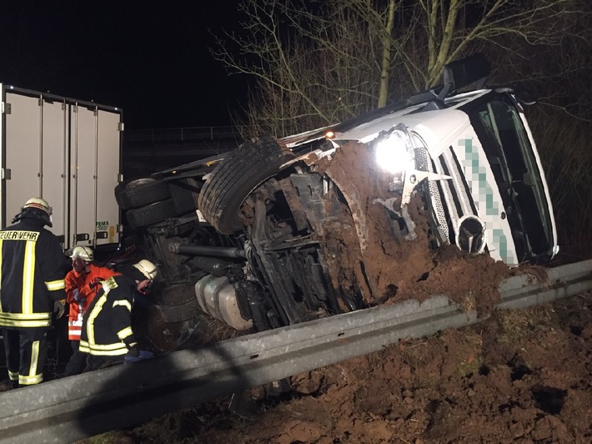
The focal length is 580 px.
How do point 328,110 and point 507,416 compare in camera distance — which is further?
point 328,110

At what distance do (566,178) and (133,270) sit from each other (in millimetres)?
8096

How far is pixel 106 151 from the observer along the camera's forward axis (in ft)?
26.8

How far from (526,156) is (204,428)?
3.68 m

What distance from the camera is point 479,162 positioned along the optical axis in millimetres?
4520

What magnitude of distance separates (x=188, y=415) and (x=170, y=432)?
0.28 metres

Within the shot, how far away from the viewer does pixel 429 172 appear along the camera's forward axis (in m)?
4.18

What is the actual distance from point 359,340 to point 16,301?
2744mm

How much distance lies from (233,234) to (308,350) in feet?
7.49

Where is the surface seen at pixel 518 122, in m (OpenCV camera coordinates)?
(1.98, -0.89, 5.17)

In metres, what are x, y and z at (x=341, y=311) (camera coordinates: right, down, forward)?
(0.32, 0.63, 4.09)

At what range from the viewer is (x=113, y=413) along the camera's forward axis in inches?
99.1

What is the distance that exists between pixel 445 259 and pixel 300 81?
7.93 metres

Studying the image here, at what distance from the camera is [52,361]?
219 inches

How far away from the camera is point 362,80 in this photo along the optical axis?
36.2 feet

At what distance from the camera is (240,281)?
493 centimetres

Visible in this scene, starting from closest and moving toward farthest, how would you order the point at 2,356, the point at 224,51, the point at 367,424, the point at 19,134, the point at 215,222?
the point at 367,424, the point at 215,222, the point at 2,356, the point at 19,134, the point at 224,51

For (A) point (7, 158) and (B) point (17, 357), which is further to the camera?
(A) point (7, 158)

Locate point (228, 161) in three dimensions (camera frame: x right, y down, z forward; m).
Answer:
(-0.50, -0.45, 4.30)

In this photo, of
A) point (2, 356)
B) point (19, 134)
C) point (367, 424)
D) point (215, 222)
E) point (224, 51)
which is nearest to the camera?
point (367, 424)

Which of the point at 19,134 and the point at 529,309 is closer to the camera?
the point at 529,309

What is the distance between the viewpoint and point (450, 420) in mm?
3074

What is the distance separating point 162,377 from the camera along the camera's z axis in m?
2.70
